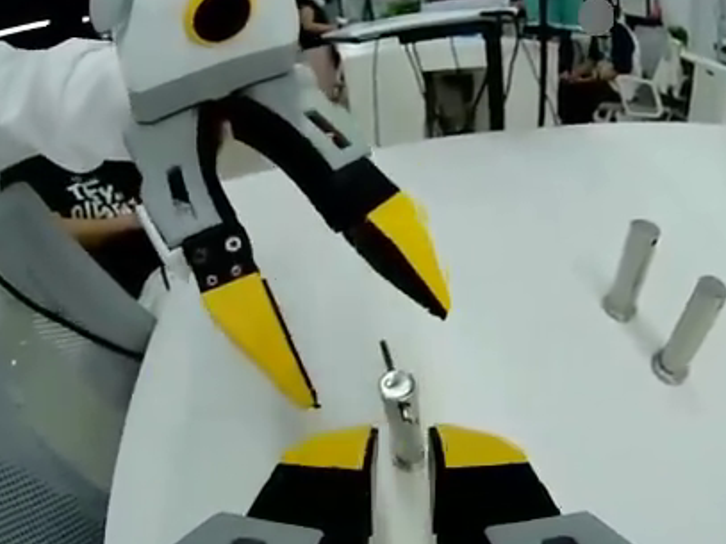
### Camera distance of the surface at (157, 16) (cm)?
approximately 9.3 cm

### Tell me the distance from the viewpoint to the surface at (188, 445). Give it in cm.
approximately 18.4 cm

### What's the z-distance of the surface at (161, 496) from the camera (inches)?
approximately 6.2 in

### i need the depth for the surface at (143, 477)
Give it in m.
approximately 0.166 m

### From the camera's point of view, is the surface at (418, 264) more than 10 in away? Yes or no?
no

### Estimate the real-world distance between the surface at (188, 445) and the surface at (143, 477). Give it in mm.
approximately 36 mm

